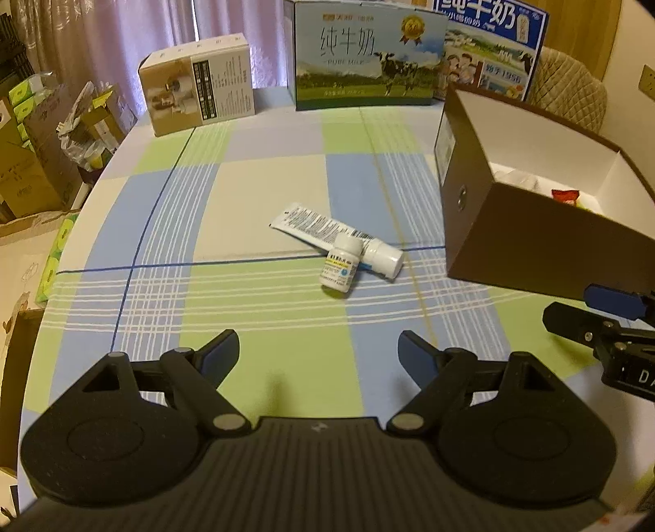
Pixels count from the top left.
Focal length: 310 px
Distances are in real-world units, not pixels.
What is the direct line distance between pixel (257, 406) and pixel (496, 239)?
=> 23.6 cm
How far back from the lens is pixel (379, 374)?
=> 22.7 cm
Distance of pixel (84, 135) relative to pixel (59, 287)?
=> 82.4 cm
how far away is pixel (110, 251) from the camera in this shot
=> 29.6 cm
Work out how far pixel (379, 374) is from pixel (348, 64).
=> 46.5 cm
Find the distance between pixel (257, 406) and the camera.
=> 21.0 cm
